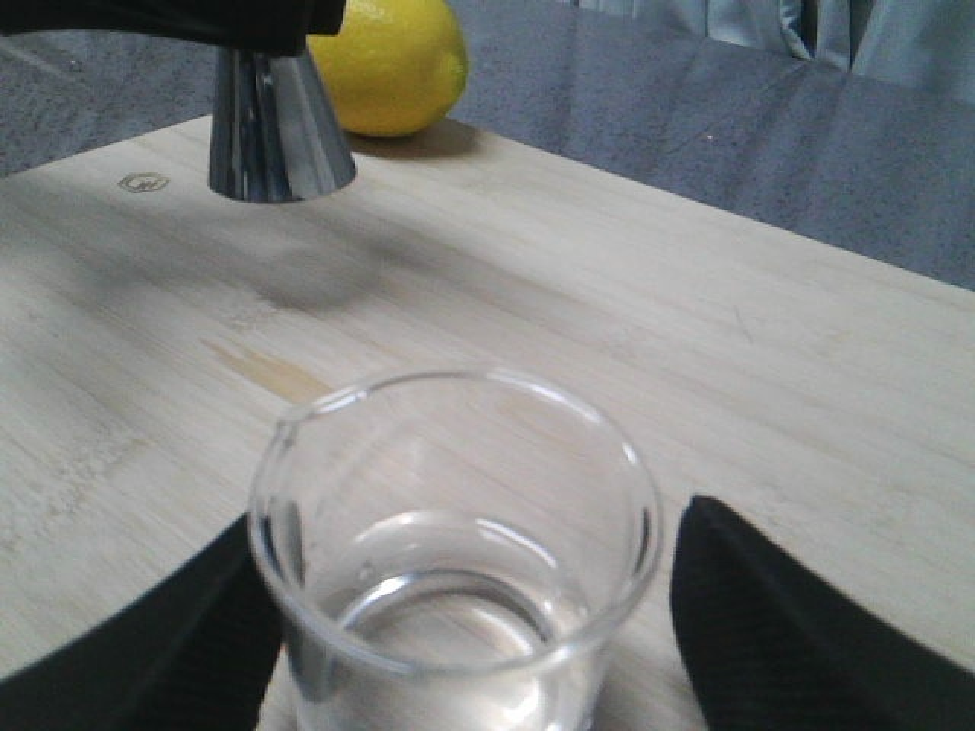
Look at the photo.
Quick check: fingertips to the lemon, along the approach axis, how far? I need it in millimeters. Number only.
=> 211
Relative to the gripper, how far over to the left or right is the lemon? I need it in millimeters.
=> 36 left
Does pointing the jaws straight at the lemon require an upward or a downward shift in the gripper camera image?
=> up
